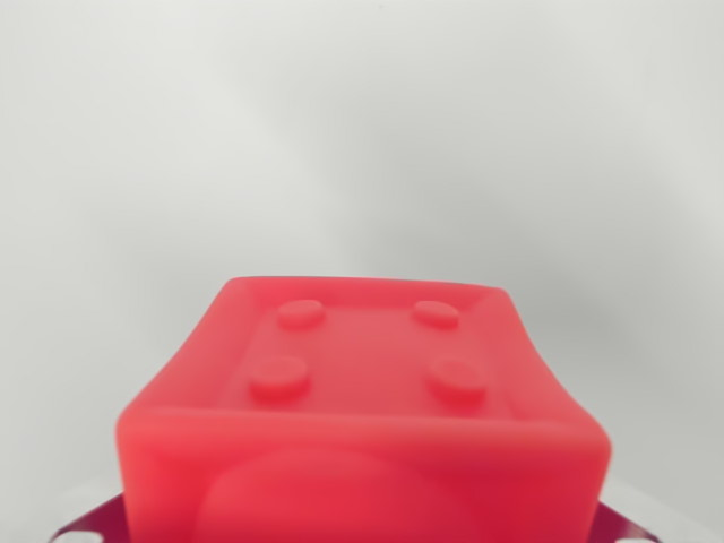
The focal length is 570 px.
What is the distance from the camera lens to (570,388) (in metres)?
0.232

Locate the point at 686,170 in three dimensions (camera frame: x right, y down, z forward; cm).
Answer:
(11.5, -3.7, 20.9)

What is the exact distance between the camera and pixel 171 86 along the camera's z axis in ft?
0.663

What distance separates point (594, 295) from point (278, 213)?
12.5 centimetres

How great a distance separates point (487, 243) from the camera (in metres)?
0.217

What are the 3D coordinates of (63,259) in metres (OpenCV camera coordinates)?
(-0.116, -0.005, 0.219)

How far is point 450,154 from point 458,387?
151mm

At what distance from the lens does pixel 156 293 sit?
222 mm

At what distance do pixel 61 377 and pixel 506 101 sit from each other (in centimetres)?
20.2

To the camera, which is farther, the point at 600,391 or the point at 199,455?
the point at 600,391

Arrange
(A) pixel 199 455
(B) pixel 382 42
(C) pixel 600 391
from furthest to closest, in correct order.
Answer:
(C) pixel 600 391 → (B) pixel 382 42 → (A) pixel 199 455

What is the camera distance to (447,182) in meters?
0.211

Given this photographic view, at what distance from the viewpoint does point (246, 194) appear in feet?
0.695

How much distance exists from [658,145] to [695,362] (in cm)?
8.8

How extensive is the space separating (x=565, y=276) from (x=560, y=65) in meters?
0.077

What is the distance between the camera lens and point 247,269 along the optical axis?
0.721 ft

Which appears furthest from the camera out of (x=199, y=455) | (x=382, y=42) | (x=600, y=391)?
(x=600, y=391)

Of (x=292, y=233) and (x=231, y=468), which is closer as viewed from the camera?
(x=231, y=468)

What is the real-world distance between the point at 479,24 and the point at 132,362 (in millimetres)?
182

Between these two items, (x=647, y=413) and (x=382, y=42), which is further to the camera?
(x=647, y=413)

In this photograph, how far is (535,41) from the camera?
19.8cm

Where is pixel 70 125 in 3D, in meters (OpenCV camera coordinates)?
(-0.107, -0.053, 0.206)

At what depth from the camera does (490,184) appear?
211 millimetres
